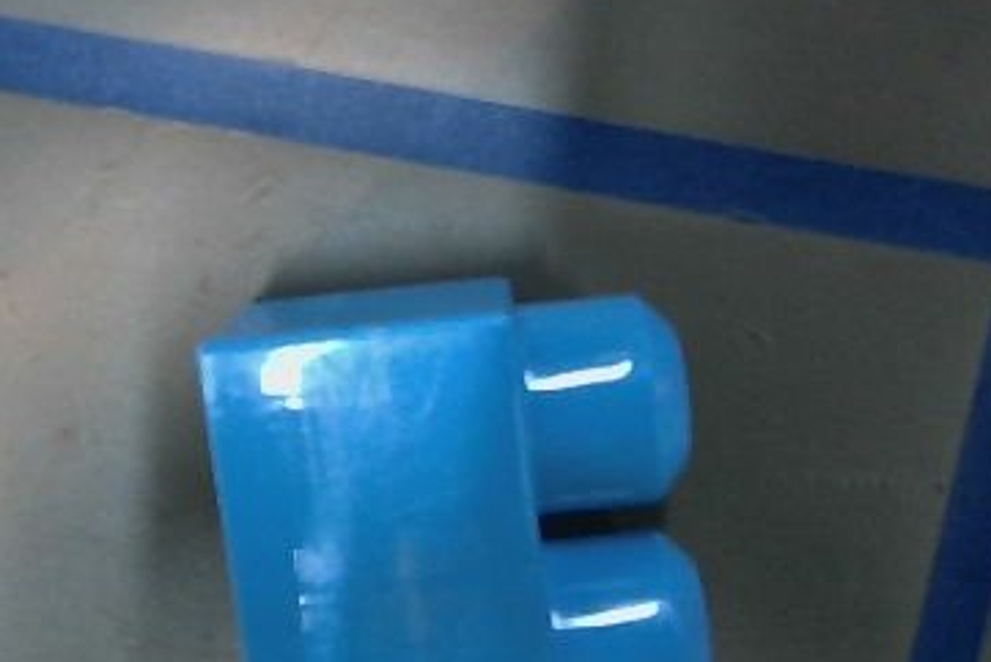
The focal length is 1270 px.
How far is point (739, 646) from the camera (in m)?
0.186
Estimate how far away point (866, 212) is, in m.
0.174
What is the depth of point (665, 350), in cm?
15.5
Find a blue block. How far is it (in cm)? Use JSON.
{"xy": [435, 649], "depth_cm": 15.2}
